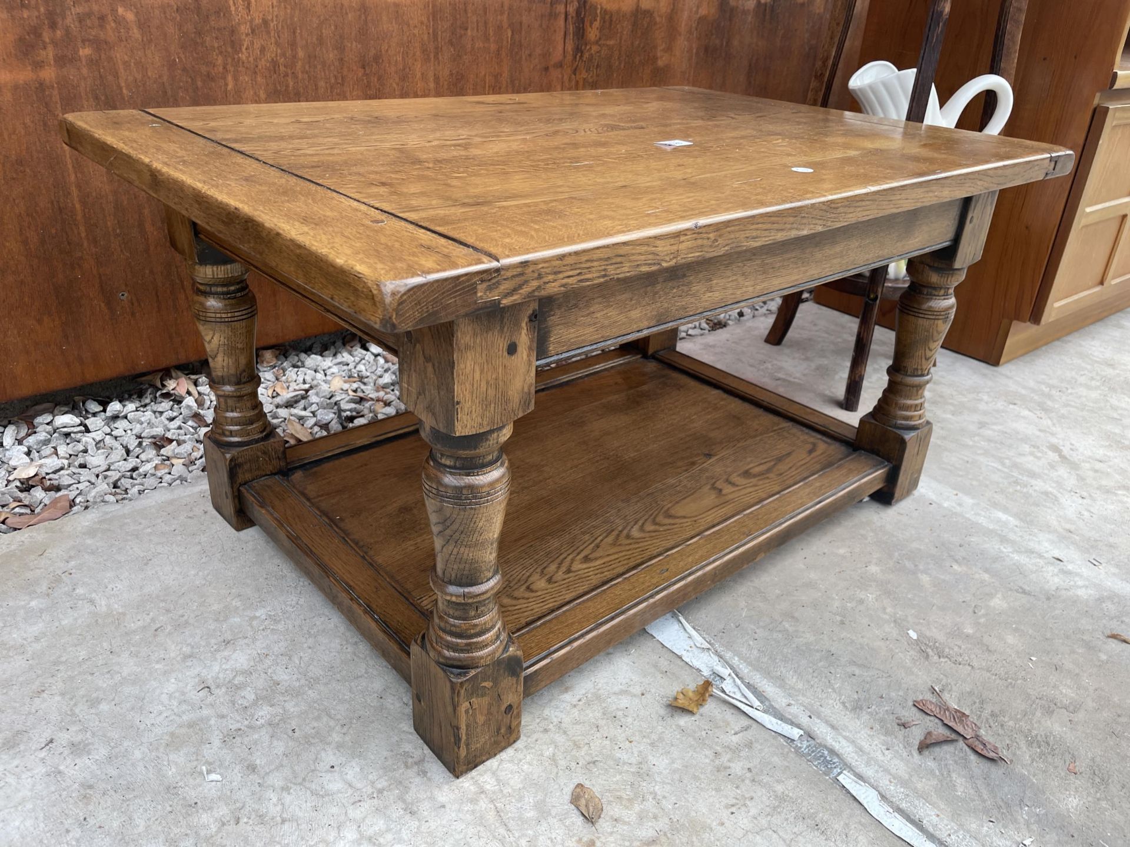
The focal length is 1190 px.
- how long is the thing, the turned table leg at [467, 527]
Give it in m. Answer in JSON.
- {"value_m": 0.430}
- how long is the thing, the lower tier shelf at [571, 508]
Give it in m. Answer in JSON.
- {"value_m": 0.780}
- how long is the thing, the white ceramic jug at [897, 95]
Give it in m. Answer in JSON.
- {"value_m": 0.270}
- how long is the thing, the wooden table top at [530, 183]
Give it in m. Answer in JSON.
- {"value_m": 1.012}
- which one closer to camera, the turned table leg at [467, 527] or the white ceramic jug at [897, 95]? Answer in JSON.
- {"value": "turned table leg"}
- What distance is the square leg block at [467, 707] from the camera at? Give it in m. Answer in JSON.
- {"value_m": 1.192}
